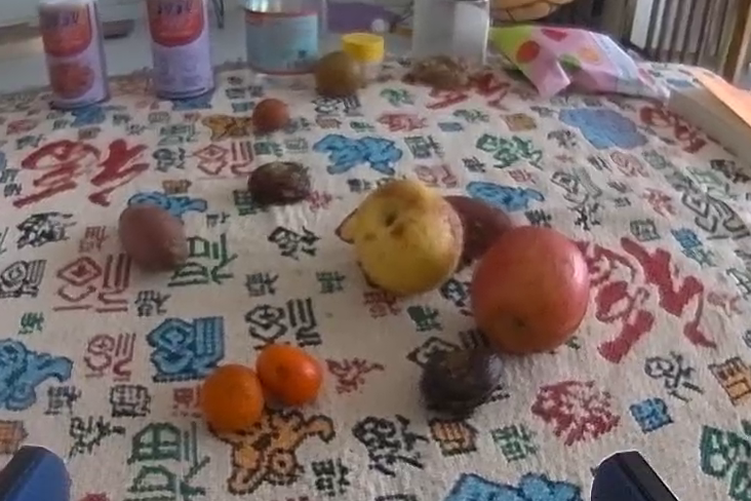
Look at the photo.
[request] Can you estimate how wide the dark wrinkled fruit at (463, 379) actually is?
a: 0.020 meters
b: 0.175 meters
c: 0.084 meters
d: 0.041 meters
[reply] d
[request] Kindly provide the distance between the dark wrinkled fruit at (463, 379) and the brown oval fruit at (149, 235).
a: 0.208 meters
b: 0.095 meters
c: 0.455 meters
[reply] a
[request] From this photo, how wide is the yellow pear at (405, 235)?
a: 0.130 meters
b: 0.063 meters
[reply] b
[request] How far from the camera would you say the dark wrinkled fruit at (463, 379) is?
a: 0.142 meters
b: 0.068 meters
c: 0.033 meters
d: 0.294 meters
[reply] d
